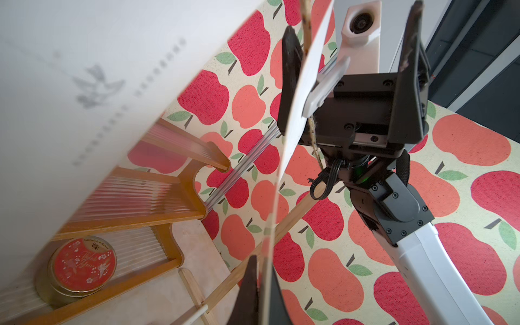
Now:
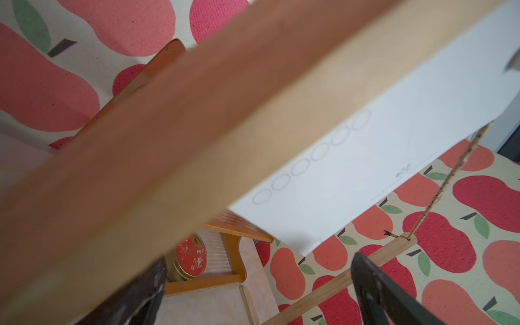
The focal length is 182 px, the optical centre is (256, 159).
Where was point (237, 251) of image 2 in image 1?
[170, 237]
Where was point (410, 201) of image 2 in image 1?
hidden
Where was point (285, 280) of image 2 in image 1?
[236, 244]
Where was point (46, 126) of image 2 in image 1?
out of view
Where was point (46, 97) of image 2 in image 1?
out of view
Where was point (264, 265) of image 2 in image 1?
[214, 237]
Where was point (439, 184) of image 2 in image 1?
hidden
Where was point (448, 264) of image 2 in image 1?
hidden
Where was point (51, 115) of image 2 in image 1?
out of view
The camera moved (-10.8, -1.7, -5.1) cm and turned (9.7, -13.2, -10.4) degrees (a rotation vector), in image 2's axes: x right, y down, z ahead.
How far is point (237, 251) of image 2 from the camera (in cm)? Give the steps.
Match in image 1: (170, 237)
Lens distortion: small, but non-square pixels can throw off triangulation
Estimated depth ≈ 58.7 cm
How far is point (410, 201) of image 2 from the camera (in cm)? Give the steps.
Match in image 1: hidden, so can't triangulate
Estimated depth ≈ 69.0 cm
